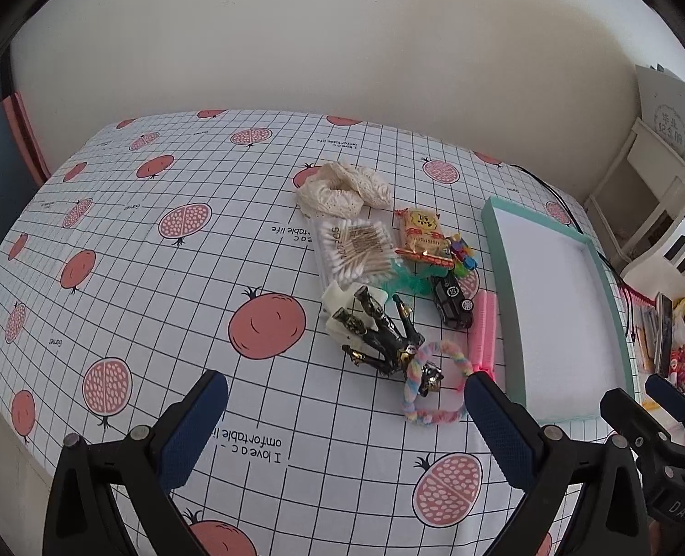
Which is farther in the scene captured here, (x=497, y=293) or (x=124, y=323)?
(x=497, y=293)

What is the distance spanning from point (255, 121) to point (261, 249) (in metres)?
0.297

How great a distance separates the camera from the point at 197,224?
27.4 cm

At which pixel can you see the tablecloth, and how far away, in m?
[163, 271], 0.238 m

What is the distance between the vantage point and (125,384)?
0.173 meters

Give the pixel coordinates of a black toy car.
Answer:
(453, 299)

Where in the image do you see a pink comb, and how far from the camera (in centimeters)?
[483, 331], 21.9 centimeters

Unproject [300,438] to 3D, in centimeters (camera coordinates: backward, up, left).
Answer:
(-17.4, -11.3, 3.0)

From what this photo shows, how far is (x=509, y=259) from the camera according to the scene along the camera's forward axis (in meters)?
0.285

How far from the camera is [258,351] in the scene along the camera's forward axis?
0.207 metres

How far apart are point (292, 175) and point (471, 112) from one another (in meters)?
0.441

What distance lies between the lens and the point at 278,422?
17.8 centimetres

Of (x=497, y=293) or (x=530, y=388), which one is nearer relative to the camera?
(x=530, y=388)

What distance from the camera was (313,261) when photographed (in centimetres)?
25.9

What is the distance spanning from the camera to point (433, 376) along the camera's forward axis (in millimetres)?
178

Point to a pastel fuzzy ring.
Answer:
[437,385]

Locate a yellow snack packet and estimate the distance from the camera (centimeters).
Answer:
(421, 237), 25.5 centimeters

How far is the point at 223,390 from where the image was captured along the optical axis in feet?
0.312

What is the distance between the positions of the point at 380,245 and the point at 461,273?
81 millimetres

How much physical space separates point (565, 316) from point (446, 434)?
0.208m

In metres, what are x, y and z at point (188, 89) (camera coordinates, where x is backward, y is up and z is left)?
(-0.469, 0.444, 0.355)

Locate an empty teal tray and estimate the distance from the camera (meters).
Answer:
(506, 262), 0.265 meters

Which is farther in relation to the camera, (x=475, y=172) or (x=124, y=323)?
(x=475, y=172)
